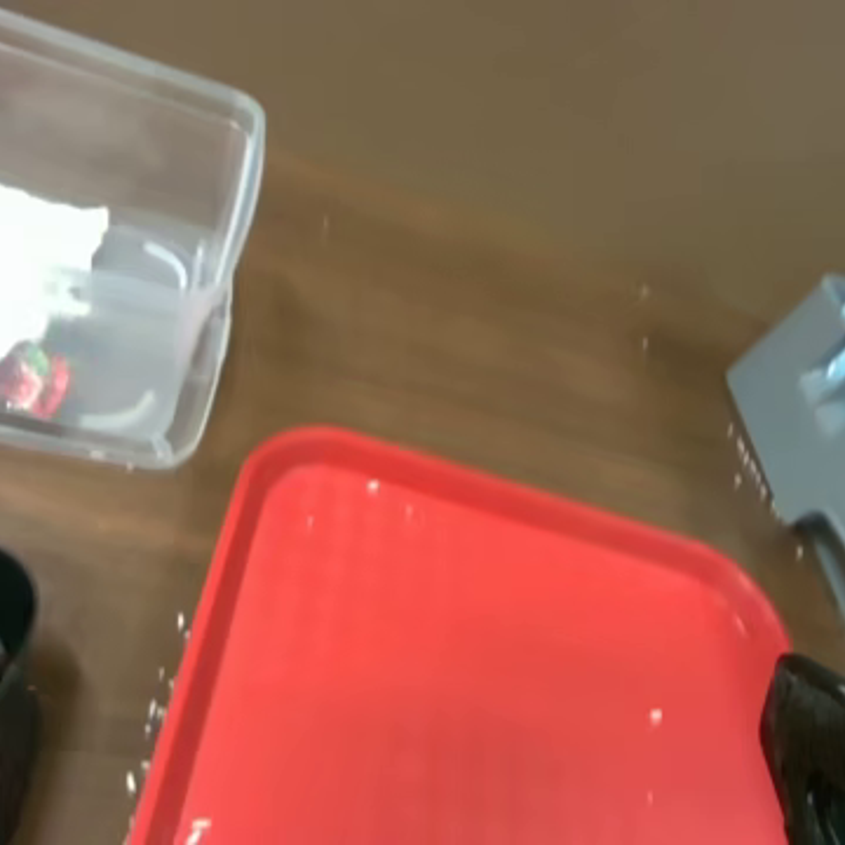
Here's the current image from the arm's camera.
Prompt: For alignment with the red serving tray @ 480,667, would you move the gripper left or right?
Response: right

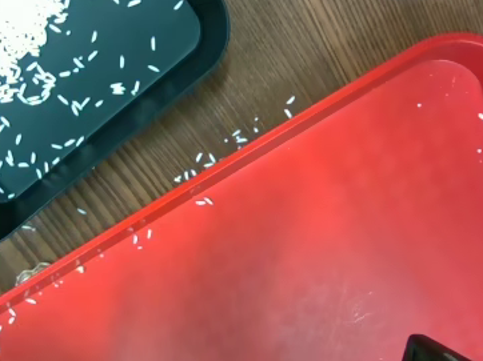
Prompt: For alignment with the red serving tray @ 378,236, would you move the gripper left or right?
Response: right

